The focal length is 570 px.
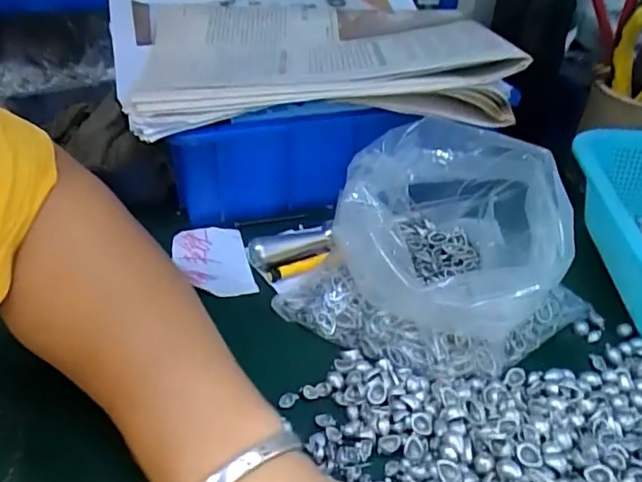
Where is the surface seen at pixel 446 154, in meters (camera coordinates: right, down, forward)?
(0.086, -0.059, 0.388)

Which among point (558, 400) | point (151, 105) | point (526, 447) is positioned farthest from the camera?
point (151, 105)

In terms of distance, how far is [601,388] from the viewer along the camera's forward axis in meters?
0.322

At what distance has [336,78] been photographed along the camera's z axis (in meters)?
0.410

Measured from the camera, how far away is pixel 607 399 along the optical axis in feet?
1.028

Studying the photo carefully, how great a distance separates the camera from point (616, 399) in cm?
31.3

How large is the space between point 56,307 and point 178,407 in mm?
73

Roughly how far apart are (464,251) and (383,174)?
0.076 meters

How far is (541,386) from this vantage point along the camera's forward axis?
1.058ft

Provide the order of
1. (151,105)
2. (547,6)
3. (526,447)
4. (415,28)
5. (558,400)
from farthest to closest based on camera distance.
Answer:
1. (415,28)
2. (547,6)
3. (151,105)
4. (558,400)
5. (526,447)

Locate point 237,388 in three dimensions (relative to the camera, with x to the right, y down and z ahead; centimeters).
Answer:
(-3.7, 6.4, 24.6)

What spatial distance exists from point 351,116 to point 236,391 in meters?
0.247

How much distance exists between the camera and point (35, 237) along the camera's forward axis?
26.2 centimetres

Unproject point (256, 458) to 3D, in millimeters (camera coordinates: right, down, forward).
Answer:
(-24, 82, 214)

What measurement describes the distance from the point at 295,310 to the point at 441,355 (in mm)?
97

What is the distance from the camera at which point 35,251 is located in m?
0.258

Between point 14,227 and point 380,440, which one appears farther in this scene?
point 380,440

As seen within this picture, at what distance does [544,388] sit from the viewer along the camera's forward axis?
0.319 m

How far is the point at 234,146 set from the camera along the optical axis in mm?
417

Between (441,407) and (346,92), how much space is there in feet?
0.738

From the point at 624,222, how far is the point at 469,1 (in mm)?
259

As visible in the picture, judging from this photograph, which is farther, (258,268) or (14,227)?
(258,268)

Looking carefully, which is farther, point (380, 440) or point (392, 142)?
point (392, 142)
